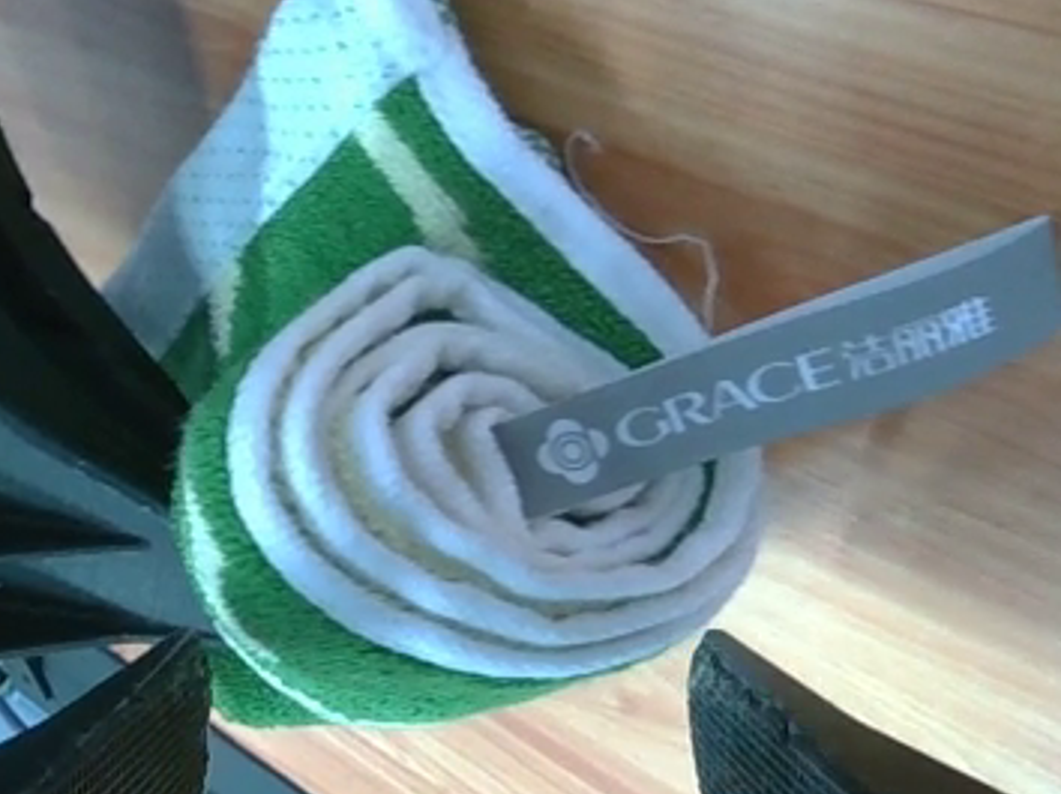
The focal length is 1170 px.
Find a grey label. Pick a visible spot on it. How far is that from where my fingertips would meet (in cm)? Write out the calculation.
Where the fingertips would meet: pixel (452, 663), depth ~ 14.9 cm
Grey label: pixel (888, 343), depth ~ 11.7 cm
Ahead = object depth - fingertip depth = 11.7 - 14.9 = -3.2 cm
Right of the fingertips ~ 4.4 cm
Down from the fingertips ~ -3.7 cm
Total distance = sqrt(ahead**2 + right**2 + down**2) = sqrt((-3.2)**2 + 4.4**2 + (-3.7)**2) = 6.6 cm
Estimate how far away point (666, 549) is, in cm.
13.4
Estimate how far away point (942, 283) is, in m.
0.113
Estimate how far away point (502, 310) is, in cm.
13.6
